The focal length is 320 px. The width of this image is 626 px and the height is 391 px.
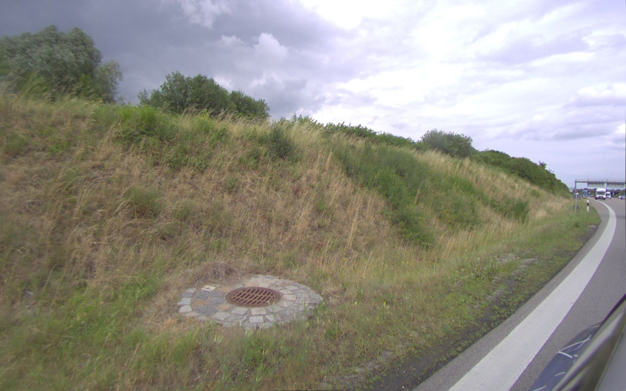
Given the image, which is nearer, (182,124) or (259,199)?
(259,199)

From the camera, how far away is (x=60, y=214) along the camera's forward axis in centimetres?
519

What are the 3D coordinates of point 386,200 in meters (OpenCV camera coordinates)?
(2.86, 0.30, 11.94)

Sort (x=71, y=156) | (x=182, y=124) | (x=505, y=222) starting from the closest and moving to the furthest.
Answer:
(x=71, y=156) < (x=182, y=124) < (x=505, y=222)

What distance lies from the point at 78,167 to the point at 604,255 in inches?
452

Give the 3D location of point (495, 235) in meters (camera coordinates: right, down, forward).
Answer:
(7.45, 1.67, 12.94)

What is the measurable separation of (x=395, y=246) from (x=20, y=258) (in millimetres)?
8069

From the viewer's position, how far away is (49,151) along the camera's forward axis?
6527 mm

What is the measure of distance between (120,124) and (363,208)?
723 cm

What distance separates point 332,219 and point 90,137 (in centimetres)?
622

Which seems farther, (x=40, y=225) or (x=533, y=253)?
(x=533, y=253)

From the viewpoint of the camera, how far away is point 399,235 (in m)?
10.1

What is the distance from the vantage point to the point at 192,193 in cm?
732

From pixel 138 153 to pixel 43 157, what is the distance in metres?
1.76

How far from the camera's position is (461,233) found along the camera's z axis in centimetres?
1202

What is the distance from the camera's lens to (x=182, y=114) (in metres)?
11.4

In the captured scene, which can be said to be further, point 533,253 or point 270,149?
point 270,149

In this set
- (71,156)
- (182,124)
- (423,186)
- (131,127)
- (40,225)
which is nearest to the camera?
(40,225)

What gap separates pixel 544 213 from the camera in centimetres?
2168

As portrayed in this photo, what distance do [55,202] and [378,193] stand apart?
9.56m

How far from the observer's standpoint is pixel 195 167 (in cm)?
806

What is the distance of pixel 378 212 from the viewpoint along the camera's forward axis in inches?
425

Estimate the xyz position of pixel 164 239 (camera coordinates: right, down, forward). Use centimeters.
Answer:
(-257, 82, 576)
